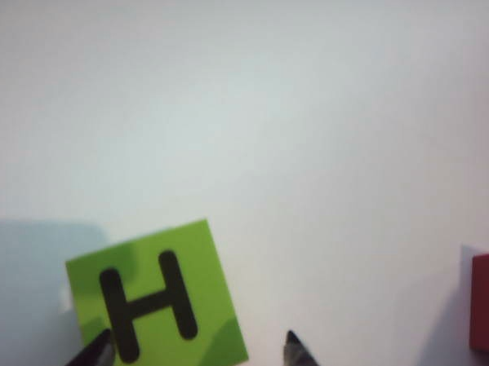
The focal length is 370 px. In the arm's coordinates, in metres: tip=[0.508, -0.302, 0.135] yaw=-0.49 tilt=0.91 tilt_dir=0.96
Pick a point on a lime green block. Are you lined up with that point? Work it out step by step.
Lime green block: pixel (155, 297)
Going straight down, the gripper lands at: (191, 345)
Offset right in the image: about -0.013 m
Offset up in the image: about 0.014 m
Image right, in the arm's axes = (cos(yaw), sin(yaw)) = (cos(-0.49), sin(-0.49)) = (0.882, -0.471)
Image up, in the arm's axes = (-sin(yaw), cos(yaw)) = (0.471, 0.882)
Move = offset right * image right + offset up * image up = -0.013 * (0.882, -0.471) + 0.014 * (0.471, 0.882) = (-0.005, 0.018) m
New position = tip + move = (0.508, -0.302) + (-0.005, 0.018) = (0.503, -0.284) m
Distance to move = sqrt((-0.005)^2 + 0.018^2) = 0.019 m
Lined up (within 0.02 m)? 0.019 < 0.02, so yes
